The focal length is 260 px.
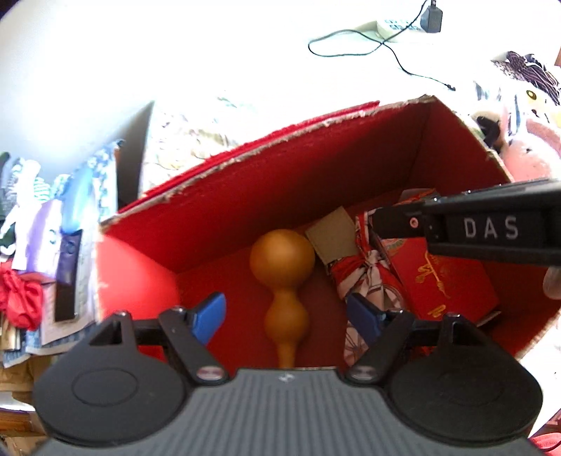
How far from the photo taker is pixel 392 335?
79 millimetres

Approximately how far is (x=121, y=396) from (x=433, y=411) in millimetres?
72

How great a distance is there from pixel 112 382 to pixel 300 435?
0.048 meters

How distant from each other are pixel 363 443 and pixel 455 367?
0.117 ft

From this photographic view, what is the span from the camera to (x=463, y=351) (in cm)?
5.9

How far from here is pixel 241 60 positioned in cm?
48.1

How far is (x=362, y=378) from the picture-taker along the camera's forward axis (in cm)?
5.8

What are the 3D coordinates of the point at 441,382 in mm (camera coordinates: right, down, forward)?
(39, 38, 49)

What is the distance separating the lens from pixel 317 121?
163 mm

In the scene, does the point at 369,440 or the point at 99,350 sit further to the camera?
the point at 99,350

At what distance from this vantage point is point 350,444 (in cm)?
3.7

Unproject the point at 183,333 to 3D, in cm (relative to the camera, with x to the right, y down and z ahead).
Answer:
(-3.6, 3.4, 7.9)

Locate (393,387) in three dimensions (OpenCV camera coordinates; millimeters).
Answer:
(26, 37, 51)

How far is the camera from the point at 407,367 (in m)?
0.059

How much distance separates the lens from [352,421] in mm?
43

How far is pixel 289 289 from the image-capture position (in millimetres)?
213

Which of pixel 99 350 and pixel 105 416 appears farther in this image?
pixel 99 350
